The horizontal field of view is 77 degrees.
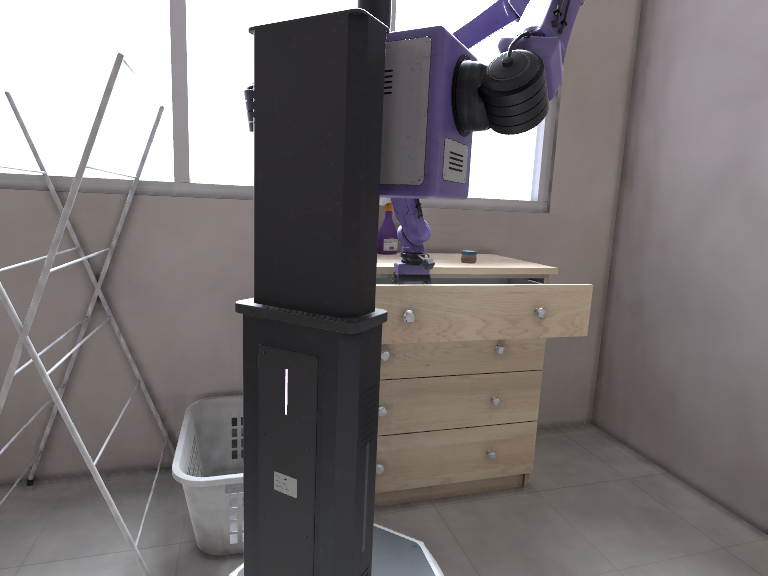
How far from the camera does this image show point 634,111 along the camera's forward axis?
2.098 meters

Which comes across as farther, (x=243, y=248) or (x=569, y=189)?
(x=569, y=189)

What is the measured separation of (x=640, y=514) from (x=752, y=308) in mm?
788

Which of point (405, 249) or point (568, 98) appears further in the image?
point (568, 98)

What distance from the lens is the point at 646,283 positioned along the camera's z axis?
6.698ft

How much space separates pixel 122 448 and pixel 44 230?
2.642 feet

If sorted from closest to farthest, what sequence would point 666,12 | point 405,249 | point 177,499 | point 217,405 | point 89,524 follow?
1. point 405,249
2. point 89,524
3. point 177,499
4. point 217,405
5. point 666,12

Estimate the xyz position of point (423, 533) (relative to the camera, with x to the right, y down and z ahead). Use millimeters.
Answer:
(123, 763, 1514)

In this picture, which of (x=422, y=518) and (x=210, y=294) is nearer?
(x=422, y=518)

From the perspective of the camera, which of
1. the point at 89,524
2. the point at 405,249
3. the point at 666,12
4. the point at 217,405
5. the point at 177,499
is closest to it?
the point at 405,249

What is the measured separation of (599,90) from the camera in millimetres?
2072

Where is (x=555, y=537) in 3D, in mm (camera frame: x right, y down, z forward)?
(536, 780, 1522)

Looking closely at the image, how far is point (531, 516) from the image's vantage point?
1.623m

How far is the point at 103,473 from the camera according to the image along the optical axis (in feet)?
5.779

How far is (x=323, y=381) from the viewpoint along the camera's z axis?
70.9 centimetres

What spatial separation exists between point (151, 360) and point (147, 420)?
227 mm

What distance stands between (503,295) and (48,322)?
1.485 m

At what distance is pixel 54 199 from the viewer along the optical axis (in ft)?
5.081

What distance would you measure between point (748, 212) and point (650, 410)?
865mm

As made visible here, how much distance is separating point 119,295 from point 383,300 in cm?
99.5

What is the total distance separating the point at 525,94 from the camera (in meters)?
0.707

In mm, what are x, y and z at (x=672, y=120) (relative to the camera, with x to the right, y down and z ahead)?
(1135, -659, 1915)

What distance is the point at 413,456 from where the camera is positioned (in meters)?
1.609
